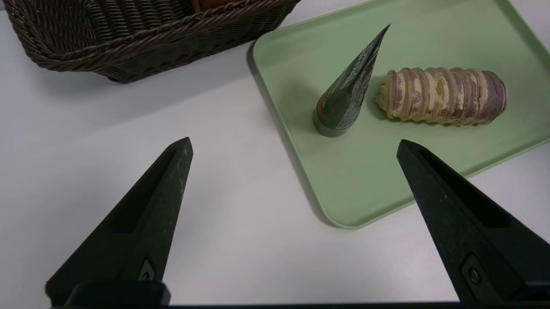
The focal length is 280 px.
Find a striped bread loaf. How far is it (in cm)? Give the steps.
Location: (442, 96)
Edges: (375, 96), (507, 96)
Size in the image = 507 − 375 = 132 px
True size ≈ 15.1 cm
Distance = focal length × true size ÷ size in the image = 280 × 15.1 ÷ 132 = 32.0 cm
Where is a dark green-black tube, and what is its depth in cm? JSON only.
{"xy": [347, 94], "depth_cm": 23.1}
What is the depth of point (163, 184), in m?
0.092
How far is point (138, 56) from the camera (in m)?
0.282
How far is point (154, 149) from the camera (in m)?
0.324
